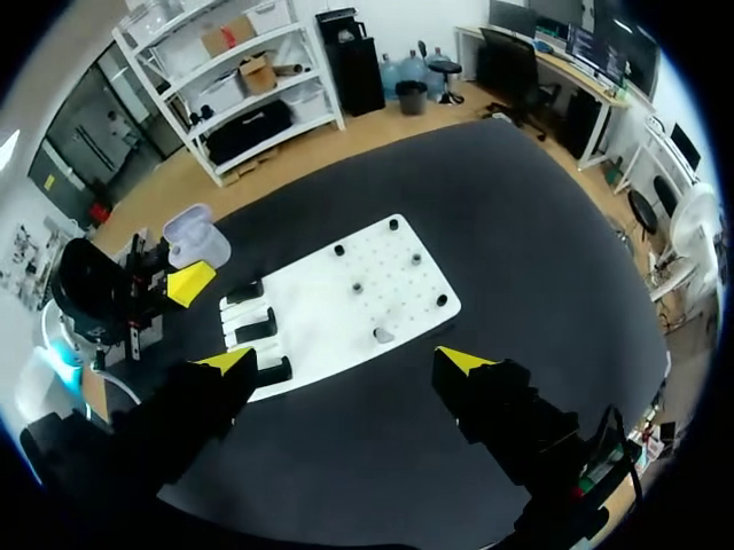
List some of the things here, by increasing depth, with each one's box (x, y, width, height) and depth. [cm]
- translucent plastic container: [163, 204, 69, 65], 15.5 cm
- white perforated board: [221, 214, 240, 187], 28.9 cm
- cardboard box: [240, 54, 38, 41], 110.6 cm
- white storage shelf: [189, 71, 132, 69], 130.2 cm
- translucent plastic container: [281, 84, 48, 40], 151.2 cm
- black trash can: [396, 80, 32, 36], 151.5 cm
- blue water jug: [400, 49, 27, 33], 156.6 cm
- blue water jug: [380, 54, 21, 46], 160.6 cm
- blue water jug: [425, 47, 25, 54], 164.8 cm

